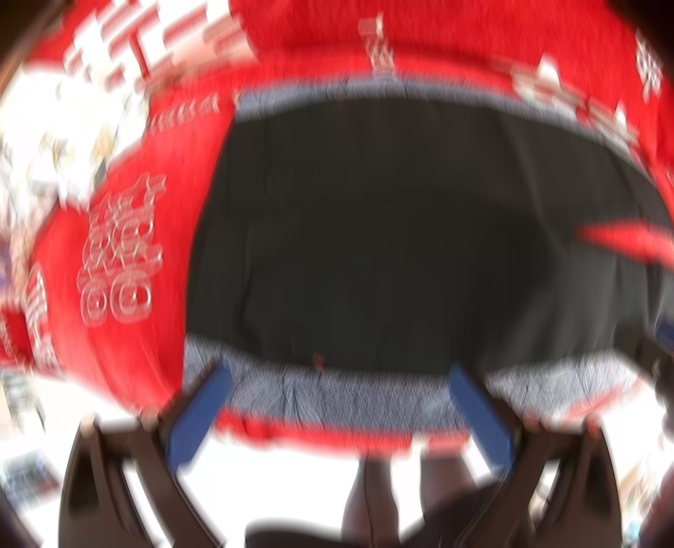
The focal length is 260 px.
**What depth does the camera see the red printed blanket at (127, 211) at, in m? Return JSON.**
{"answer_m": 0.237}

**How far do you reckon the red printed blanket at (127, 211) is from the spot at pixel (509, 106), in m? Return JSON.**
{"answer_m": 0.486}

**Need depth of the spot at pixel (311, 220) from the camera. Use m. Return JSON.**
{"answer_m": 0.208}

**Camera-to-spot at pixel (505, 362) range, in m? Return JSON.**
{"answer_m": 0.165}

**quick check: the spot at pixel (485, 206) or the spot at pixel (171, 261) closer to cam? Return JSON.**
{"answer": "spot at pixel (485, 206)"}

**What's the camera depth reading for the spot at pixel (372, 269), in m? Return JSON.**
{"answer_m": 0.193}

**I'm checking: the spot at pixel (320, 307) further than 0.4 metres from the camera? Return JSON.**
{"answer": false}

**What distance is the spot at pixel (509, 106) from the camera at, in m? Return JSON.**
{"answer_m": 0.192}

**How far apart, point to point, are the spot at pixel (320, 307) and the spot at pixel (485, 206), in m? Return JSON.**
{"answer_m": 0.159}

